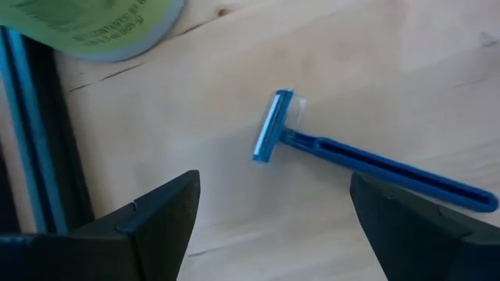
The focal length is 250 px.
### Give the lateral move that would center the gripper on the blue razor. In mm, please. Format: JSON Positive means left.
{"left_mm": -81}

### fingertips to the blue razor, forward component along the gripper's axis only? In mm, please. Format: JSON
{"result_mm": 19}

